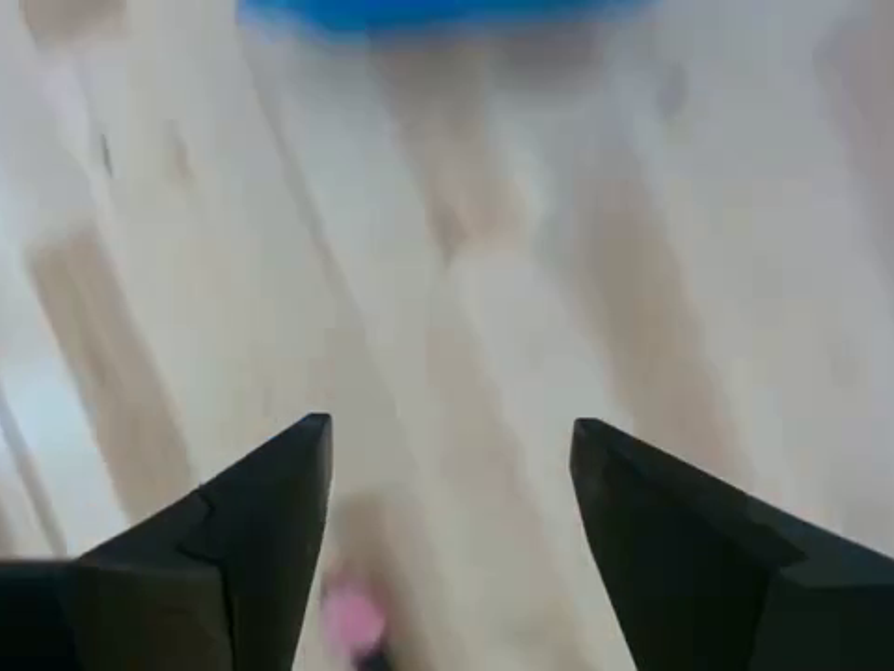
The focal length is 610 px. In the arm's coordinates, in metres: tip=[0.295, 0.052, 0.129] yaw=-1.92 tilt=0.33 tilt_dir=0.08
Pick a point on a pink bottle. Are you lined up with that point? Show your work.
Pink bottle: at (351, 617)
Spot straight below the gripper: (469, 362)
Offset right in the picture: about -0.050 m
Offset up in the picture: about -0.113 m
Picture right, in the arm's axes = (cos(yaw), sin(yaw)) = (cos(-1.92), sin(-1.92)) = (-0.342, -0.940)
Picture up, in the arm's axes = (-sin(yaw), cos(yaw)) = (0.940, -0.342)
Move = offset right * picture right + offset up * picture up = -0.050 * (-0.342, -0.940) + (-0.113) * (0.940, -0.342) = (-0.089, 0.086) m
New position = tip + move = (0.295, 0.052) + (-0.089, 0.086) = (0.206, 0.138) m
Length of the move = sqrt((-0.089)^2 + 0.086^2) = 0.124 m
Lined up (within 0.02 m)? 0.124 >= 0.02, so no
